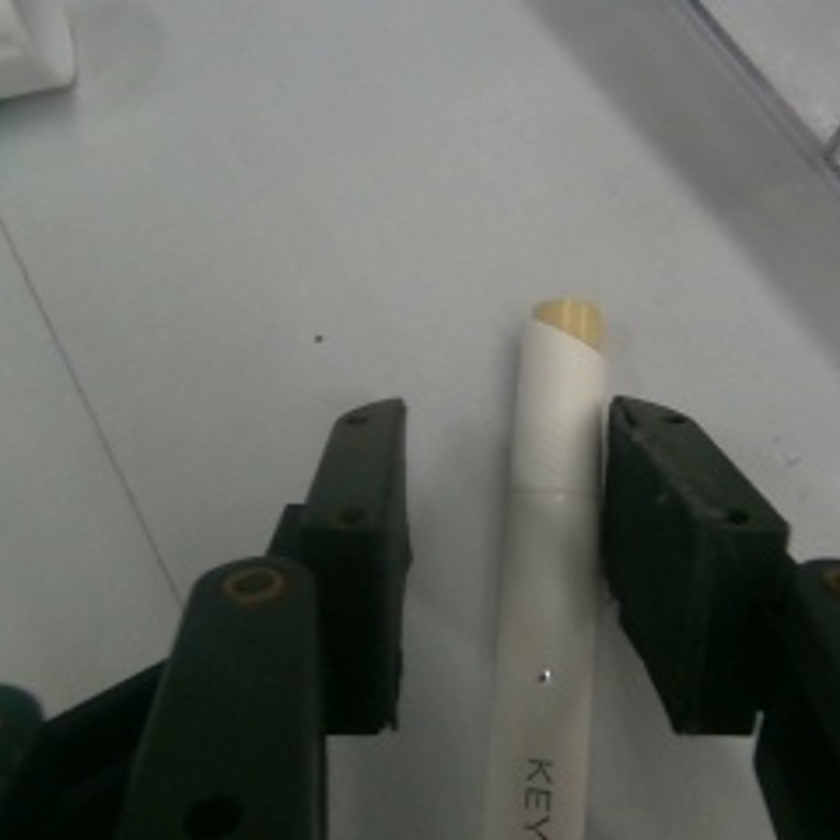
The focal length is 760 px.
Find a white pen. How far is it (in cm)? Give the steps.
Pixel: (551, 575)
Edges: (504, 567), (595, 573)
Apparent size = √((595 − 504)² + (573 − 567)²) = 91 px
Physical size ≈ 1.2 cm
Distance = focal length × physical size ÷ apparent size = 760 × 1.2 ÷ 91 = 10.0 cm
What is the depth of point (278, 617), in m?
0.063
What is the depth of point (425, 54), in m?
0.134
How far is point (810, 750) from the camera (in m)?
0.061
